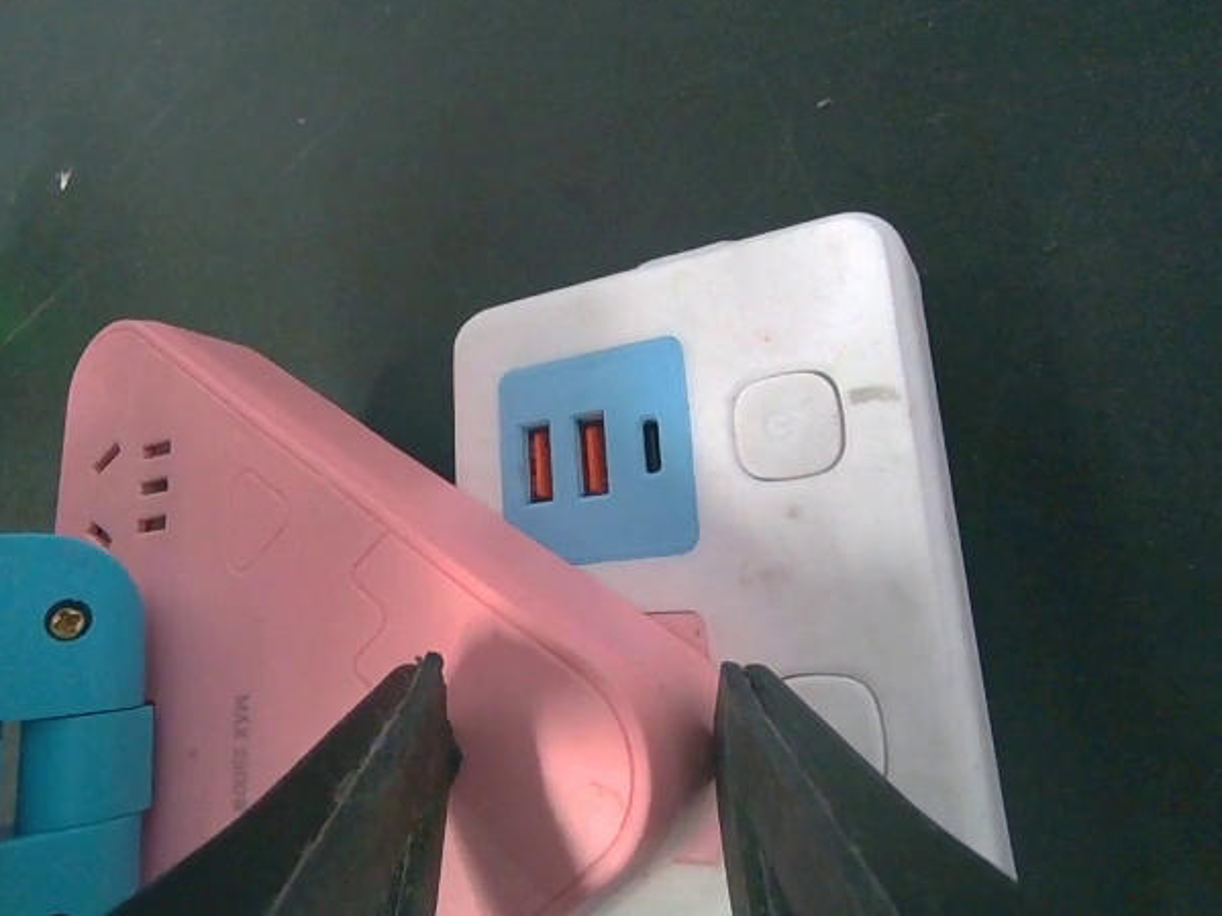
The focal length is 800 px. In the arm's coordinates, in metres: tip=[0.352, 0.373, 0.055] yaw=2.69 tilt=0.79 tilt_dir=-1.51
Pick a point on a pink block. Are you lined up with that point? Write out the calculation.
Pink block: pixel (298, 557)
Spot straight below the gripper: (584, 706)
Gap right in the image ≈ -0.046 m
Gap up in the image ≈ 0.019 m
Image right, in the arm's axes = (cos(yaw), sin(yaw)) = (cos(2.69), sin(2.69)) = (-0.900, 0.436)
Image up, in the arm's axes = (-sin(yaw), cos(yaw)) = (-0.436, -0.900)
Move = gap right × image right + gap up × image up = -0.046 × (-0.900, 0.436) + 0.019 × (-0.436, -0.900) = (0.033, -0.037) m
New position = tip + move = (0.352, 0.373) + (0.033, -0.037) = (0.385, 0.336) m
Distance to move = √(0.033² + (-0.037)²) = 0.050 m
Lined up (within 0.02 m)? 0.050 ≥ 0.02, so no
